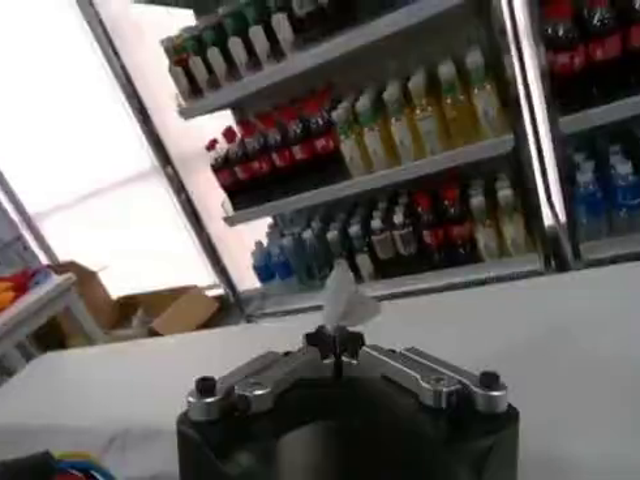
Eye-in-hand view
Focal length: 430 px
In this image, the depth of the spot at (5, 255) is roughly 2.8 m.
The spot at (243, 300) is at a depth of 1.5 m.
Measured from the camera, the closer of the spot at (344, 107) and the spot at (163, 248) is the spot at (344, 107).
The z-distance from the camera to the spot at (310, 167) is 1.3 m.
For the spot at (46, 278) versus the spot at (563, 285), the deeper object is the spot at (46, 278).
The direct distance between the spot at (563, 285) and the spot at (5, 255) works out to 3.3 m.
